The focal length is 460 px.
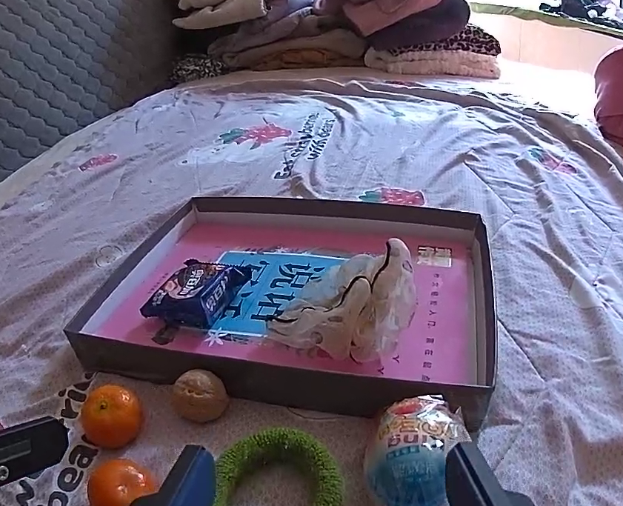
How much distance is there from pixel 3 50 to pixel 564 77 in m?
1.561

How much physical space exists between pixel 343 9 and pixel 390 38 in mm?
176

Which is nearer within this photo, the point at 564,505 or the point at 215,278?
the point at 564,505

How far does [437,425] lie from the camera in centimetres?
19.5

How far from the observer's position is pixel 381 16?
3.643ft

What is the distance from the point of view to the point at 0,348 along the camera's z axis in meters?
0.335

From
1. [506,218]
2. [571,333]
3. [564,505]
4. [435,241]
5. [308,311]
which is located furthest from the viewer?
[506,218]

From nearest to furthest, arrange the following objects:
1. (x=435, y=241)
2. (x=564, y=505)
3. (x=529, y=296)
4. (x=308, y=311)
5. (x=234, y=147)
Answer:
(x=564, y=505) < (x=308, y=311) < (x=529, y=296) < (x=435, y=241) < (x=234, y=147)

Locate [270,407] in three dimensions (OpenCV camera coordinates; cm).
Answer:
(-2.6, 9.5, 26.9)

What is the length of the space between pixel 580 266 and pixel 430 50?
97.9 cm

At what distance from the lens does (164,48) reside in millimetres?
1293

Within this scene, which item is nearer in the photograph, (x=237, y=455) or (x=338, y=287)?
(x=237, y=455)

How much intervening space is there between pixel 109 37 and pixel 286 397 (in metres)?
1.202

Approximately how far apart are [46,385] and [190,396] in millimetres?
137

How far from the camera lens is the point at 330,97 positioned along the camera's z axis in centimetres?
84.9

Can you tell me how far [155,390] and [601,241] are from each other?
451 millimetres

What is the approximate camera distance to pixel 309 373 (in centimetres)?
25.2

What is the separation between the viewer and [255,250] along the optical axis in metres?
0.433

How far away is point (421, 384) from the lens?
23.4cm

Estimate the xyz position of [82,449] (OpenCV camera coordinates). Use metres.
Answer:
(-0.147, 0.117, 0.242)

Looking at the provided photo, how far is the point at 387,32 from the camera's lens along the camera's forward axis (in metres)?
1.140

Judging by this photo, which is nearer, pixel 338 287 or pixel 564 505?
pixel 564 505

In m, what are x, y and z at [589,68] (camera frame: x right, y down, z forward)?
(1.667, -1.232, 2.283)
